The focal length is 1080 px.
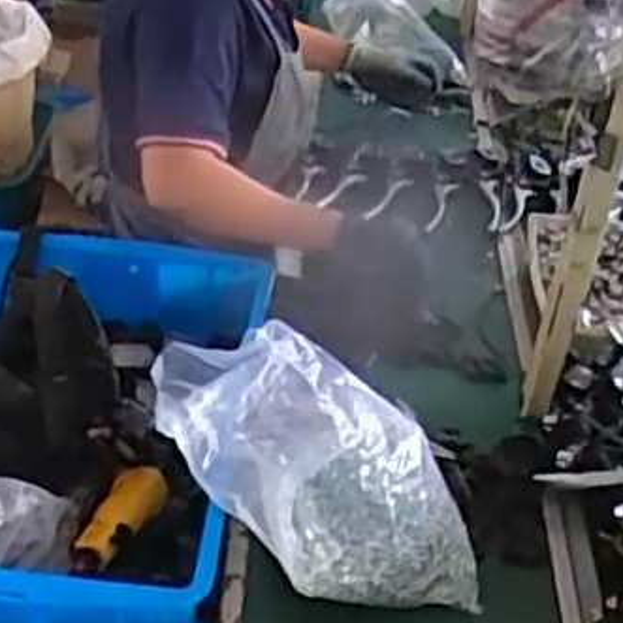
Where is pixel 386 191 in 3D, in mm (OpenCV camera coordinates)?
(110, -175, 1593)

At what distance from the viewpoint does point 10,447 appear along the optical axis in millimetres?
1029

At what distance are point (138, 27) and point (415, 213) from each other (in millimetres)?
451

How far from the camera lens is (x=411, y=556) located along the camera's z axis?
34.76 inches

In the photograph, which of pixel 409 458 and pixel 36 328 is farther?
pixel 36 328

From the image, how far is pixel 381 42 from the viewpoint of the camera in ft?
6.994

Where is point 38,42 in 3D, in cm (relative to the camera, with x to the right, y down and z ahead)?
(-50.7, -49.8, 205.3)

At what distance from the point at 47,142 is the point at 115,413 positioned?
4.422 feet

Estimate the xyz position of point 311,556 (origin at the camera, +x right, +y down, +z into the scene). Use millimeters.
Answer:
(0, 196, 861)

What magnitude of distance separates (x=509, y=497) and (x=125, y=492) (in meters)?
0.410

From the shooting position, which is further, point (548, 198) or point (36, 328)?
point (548, 198)

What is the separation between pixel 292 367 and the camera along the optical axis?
857 millimetres

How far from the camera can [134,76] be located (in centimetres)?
131.6

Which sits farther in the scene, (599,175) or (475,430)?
(475,430)

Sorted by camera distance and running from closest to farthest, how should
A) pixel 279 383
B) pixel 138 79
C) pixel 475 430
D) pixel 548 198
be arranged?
pixel 279 383 → pixel 475 430 → pixel 138 79 → pixel 548 198

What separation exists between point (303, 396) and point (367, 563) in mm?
144

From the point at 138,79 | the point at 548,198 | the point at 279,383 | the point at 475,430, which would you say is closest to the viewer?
the point at 279,383

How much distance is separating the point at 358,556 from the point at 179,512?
33.2 centimetres

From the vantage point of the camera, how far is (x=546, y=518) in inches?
40.59

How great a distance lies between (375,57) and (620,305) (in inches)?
30.95

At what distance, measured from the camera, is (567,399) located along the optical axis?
108.3cm

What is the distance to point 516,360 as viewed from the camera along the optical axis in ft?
3.936

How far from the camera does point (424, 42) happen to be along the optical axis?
2.054m
